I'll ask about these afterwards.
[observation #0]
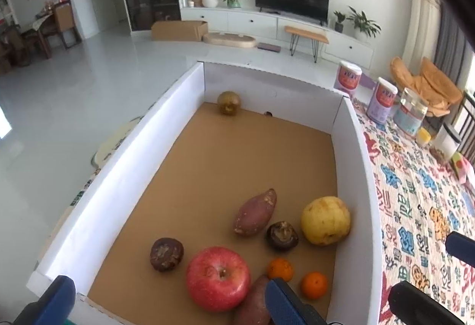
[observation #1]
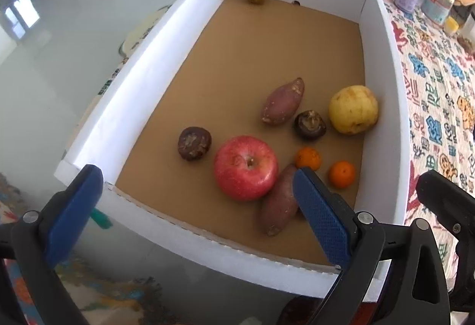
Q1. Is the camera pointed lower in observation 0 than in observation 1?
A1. No

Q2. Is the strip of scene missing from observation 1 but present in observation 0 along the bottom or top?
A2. Top

